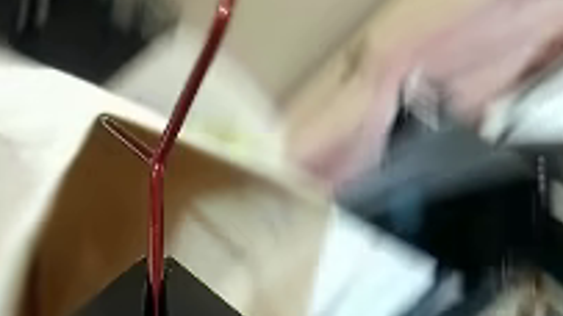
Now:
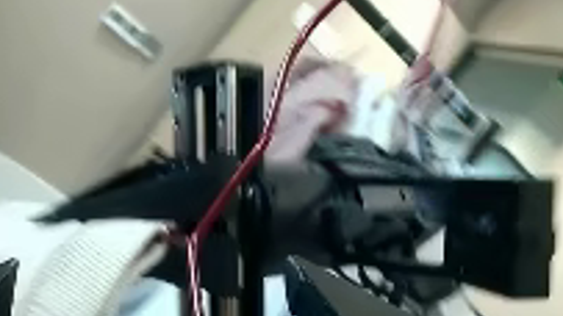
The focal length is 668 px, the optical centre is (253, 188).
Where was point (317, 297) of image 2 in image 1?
on the gripper
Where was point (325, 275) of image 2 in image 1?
on the gripper
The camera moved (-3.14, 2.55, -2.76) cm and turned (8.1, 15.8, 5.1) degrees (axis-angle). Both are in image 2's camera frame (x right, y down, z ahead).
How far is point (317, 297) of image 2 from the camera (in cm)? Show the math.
Match in image 1: it moves with the camera, so can't triangulate
Estimated depth: about 14.0 cm
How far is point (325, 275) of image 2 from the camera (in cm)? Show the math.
Match in image 1: it moves with the camera, so can't triangulate
Estimated depth: about 14.9 cm
